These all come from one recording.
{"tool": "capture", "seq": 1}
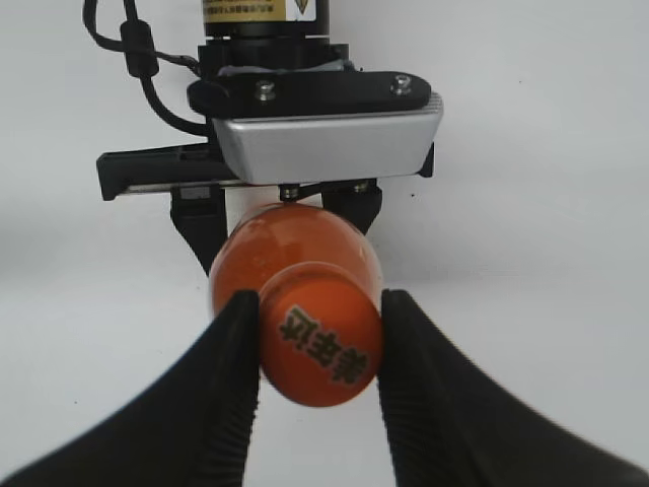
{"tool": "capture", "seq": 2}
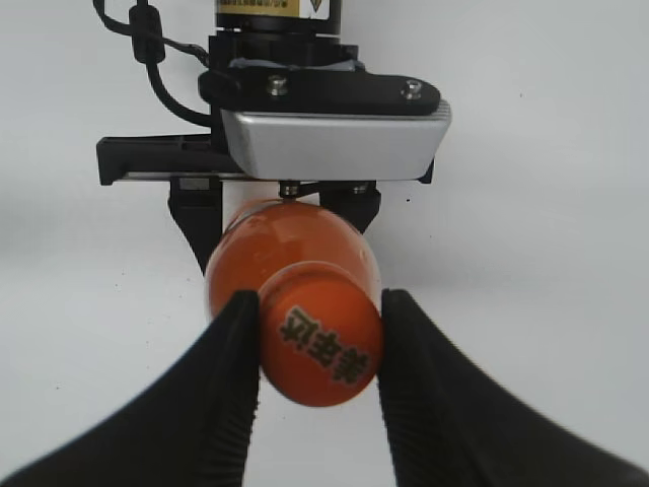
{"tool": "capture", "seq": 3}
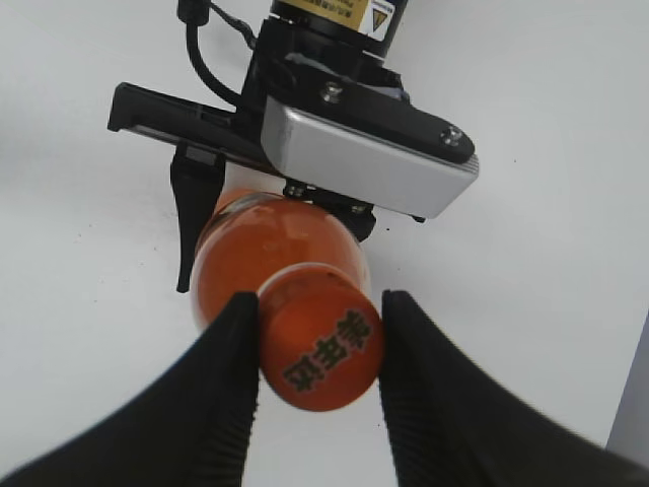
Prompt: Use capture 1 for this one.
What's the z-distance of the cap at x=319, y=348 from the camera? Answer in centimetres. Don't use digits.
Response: eleven centimetres

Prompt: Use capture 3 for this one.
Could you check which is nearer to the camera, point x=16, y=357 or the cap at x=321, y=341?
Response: the cap at x=321, y=341

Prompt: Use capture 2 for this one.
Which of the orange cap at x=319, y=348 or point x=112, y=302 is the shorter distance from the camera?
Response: the orange cap at x=319, y=348

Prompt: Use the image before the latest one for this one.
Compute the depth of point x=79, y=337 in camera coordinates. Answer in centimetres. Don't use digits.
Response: thirty-two centimetres

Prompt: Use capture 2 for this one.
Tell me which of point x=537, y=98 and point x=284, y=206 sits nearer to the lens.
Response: point x=284, y=206

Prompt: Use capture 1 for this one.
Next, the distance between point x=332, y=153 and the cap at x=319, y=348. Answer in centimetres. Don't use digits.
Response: seven centimetres

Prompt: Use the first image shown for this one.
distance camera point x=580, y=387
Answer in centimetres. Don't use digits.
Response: thirty-eight centimetres

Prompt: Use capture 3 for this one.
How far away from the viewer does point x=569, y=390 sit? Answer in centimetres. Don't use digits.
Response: forty-two centimetres

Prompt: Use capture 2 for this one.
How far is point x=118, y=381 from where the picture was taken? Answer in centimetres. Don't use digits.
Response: thirty-three centimetres

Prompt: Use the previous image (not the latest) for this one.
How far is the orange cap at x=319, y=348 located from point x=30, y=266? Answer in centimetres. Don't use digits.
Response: twenty-eight centimetres

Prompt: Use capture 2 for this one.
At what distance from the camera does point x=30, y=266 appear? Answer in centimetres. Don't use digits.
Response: thirty-two centimetres

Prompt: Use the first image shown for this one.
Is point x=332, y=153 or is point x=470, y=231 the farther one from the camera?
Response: point x=470, y=231

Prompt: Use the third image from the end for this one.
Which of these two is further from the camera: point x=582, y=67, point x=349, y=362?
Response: point x=582, y=67

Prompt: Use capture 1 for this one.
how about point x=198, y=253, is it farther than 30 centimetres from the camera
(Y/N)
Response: N

